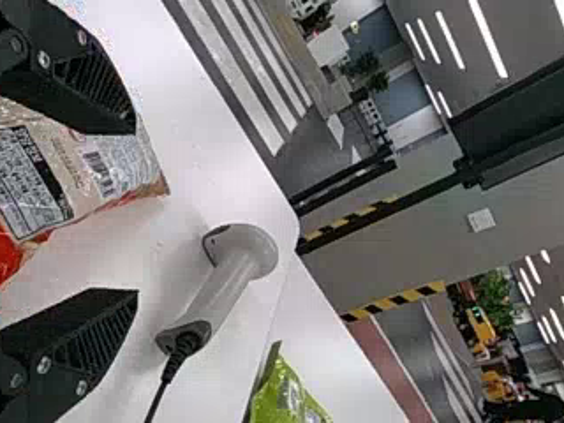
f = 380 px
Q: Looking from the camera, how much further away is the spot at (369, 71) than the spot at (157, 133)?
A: 14.11 m
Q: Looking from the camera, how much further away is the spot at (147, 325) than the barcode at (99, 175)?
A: 0.06 m
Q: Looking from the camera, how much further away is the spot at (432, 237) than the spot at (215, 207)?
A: 1.94 m
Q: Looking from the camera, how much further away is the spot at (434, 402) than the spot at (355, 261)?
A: 1.93 m
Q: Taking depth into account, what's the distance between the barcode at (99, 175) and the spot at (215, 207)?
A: 0.24 m
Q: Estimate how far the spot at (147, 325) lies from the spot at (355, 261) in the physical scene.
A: 2.38 m
